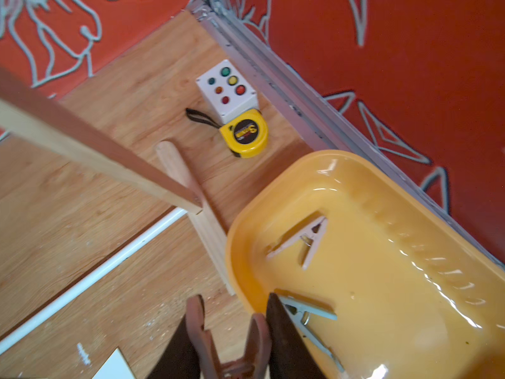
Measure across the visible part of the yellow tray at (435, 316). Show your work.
Real size: about 14.7 cm
Edge pixels: (340, 360), (448, 226)
Size in pixels = sqrt((448 - 340)^2 + (360 - 226)^2) = 172 px
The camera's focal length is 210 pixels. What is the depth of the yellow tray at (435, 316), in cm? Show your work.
Distance = focal length * real size / size in pixels = 210 * 14.7 / 172 = 17.9 cm
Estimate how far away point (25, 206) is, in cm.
35.5
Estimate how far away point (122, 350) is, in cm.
25.3
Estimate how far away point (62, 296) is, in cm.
26.8
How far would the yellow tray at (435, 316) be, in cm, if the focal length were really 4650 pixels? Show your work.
Distance = focal length * real size / size in pixels = 4650 * 14.7 / 172 = 397.4 cm
